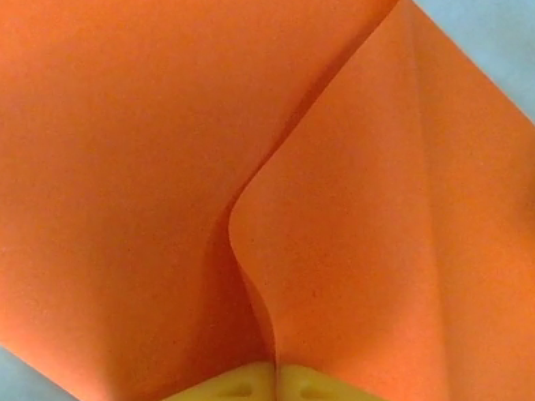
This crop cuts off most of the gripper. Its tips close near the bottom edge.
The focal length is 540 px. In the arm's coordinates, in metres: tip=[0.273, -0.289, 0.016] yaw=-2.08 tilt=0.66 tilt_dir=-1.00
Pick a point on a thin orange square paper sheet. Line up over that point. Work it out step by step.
Thin orange square paper sheet: at (92, 111)
Spot straight below the gripper: (273, 390)
Gap right in the image ≈ -0.034 m
Gap up in the image ≈ 0.048 m
Image right, in the arm's axes = (cos(yaw), sin(yaw)) = (cos(-2.08), sin(-2.08)) = (-0.487, -0.873)
Image up, in the arm's axes = (-sin(yaw), cos(yaw)) = (0.873, -0.487)
Move = gap right · image right + gap up · image up = -0.034 · (-0.487, -0.873) + 0.048 · (0.873, -0.487) = (0.058, 0.006) m
New position = tip + move = (0.273, -0.289) + (0.058, 0.006) = (0.331, -0.283) m
Distance to move = √(0.058² + 0.006²) = 0.058 m
Lined up to begin with (within 0.02 m)? 0.058 ≥ 0.02, so no
